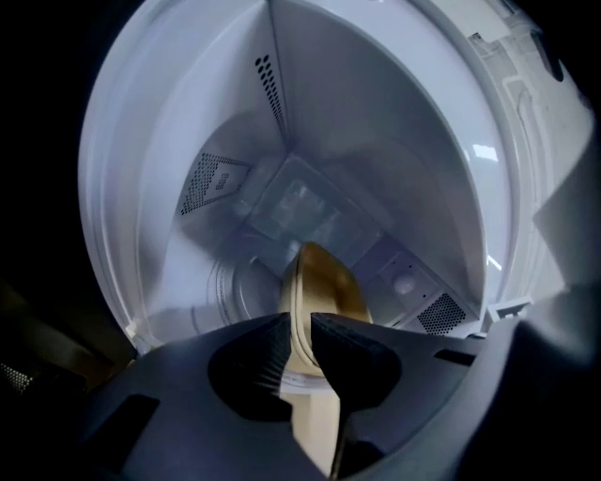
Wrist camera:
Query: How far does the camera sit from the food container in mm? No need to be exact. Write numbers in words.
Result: one hundred eighty-nine millimetres
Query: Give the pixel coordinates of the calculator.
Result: can't see any calculator
